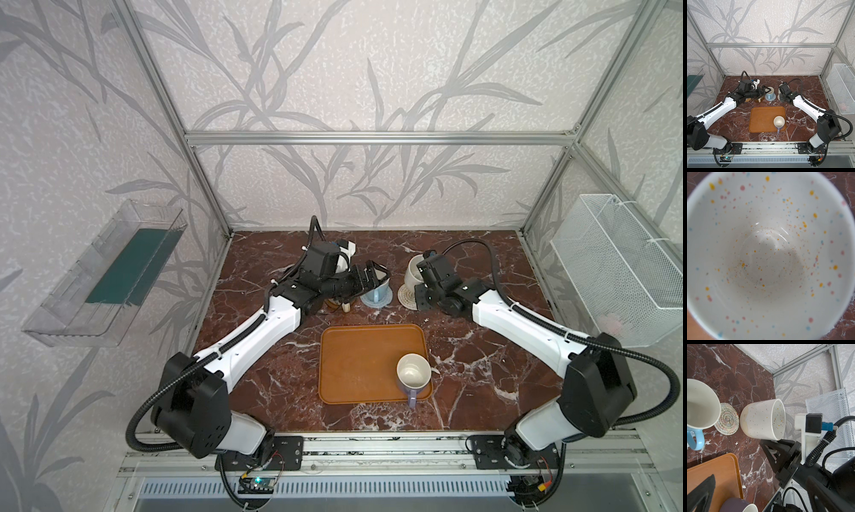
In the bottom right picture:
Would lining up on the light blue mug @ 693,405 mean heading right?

No.

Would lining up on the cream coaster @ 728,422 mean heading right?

No.

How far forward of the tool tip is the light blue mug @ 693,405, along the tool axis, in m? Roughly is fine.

0.18 m.

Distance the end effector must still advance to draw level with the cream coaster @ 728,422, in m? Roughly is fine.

0.25 m.

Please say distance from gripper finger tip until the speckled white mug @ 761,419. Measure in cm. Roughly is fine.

12 cm.

